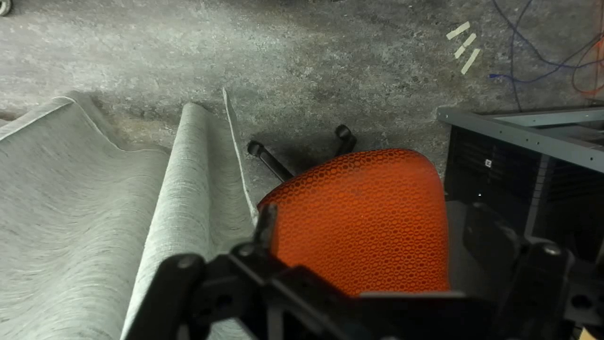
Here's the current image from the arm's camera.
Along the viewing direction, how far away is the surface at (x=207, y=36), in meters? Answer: I'd say 1.107 m.
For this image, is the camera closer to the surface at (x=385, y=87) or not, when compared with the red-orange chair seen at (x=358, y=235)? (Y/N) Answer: N
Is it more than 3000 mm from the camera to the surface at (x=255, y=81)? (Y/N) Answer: N
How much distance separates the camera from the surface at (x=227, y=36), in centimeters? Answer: It's roughly 111.9 cm from the lens.
